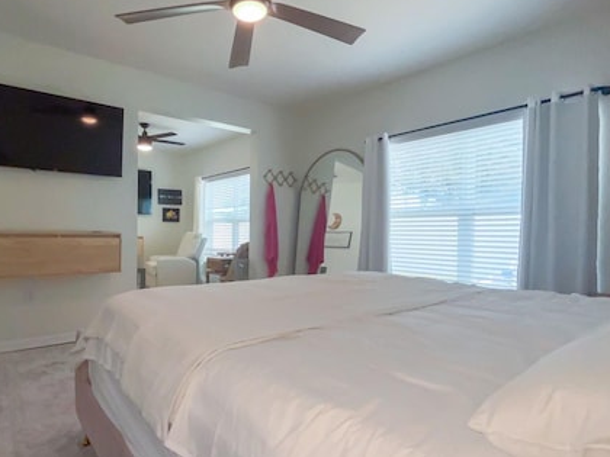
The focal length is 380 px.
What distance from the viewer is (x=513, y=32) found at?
2.96 meters

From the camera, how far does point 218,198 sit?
6.45 m

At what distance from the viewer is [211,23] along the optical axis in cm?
267

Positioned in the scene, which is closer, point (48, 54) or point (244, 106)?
point (48, 54)

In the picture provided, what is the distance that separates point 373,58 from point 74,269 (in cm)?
307

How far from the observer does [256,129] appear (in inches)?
173

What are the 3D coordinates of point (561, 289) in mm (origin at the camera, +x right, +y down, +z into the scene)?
(1668, 409, 2716)

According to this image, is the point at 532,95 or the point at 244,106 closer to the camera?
the point at 532,95

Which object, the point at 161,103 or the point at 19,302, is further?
the point at 161,103

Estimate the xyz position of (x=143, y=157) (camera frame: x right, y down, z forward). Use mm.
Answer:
(-2900, -1253, 6345)

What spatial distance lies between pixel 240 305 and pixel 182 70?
9.35 ft

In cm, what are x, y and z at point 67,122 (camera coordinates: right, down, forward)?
(-202, -89, 296)

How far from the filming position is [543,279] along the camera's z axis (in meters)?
2.77

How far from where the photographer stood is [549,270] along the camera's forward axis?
273 cm

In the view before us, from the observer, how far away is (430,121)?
11.5 ft

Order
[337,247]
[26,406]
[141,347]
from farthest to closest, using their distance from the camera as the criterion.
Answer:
[337,247]
[26,406]
[141,347]

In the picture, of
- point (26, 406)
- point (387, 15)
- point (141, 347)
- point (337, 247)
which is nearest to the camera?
point (141, 347)

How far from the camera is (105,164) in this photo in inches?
126

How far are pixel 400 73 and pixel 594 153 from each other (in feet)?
5.43

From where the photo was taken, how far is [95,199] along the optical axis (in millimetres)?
3228

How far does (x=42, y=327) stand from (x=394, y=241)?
10.7 ft

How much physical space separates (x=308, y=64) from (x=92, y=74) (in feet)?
6.36

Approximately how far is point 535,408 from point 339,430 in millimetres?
292
